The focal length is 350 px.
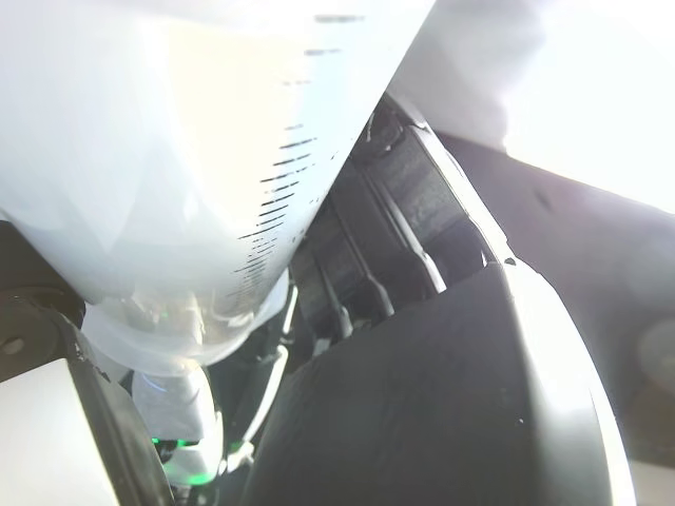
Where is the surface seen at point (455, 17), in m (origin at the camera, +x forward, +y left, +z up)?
(0.342, -0.093, 0.250)

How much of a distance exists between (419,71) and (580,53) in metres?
0.162

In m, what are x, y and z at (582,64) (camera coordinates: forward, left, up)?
(0.341, -0.221, 0.204)

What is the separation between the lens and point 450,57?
0.373 metres

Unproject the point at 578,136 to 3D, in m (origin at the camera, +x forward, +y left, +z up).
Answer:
(0.398, -0.250, 0.153)

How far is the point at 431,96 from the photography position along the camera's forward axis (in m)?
0.417

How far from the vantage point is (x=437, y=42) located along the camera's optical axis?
0.367 metres

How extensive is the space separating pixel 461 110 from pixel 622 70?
159mm

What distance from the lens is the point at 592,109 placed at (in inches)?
14.55

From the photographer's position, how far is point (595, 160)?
0.413 metres

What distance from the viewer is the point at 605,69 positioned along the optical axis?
0.338 metres

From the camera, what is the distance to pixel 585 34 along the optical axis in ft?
1.053

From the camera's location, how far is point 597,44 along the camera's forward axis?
0.324 m

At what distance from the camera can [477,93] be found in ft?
1.291
